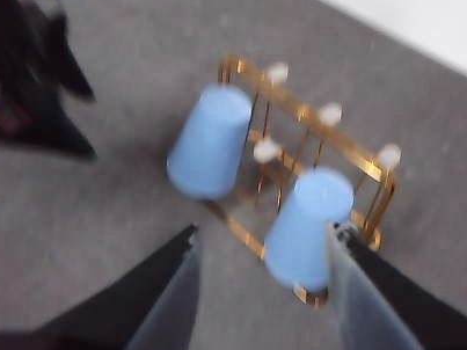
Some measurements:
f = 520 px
Estimate how far the rack located at (358, 154) sits to the left or right of the gripper tips. (in cm) Digits only. Positive means left.
-7.9
What's the depth to the rack located at (358, 154), in cm? Digits only.
48.5
